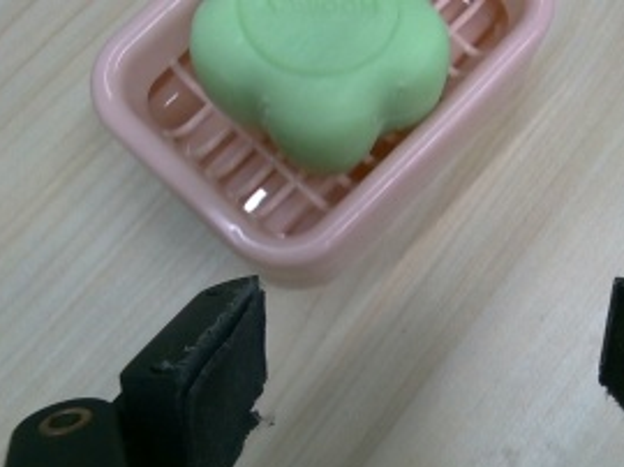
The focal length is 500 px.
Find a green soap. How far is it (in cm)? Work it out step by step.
Location: (324, 70)
Endpoints: (204, 86), (442, 86)
Size in pixels = 442 - 204 = 238 px
Real size ≈ 5.9 cm
Depth = focal length · real size / size in pixels = 500 · 5.9 / 238 = 12.4 cm
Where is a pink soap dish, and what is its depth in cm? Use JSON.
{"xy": [223, 162], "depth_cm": 15.1}
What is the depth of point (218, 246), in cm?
16.1
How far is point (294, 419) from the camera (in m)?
0.154
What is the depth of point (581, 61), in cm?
17.8
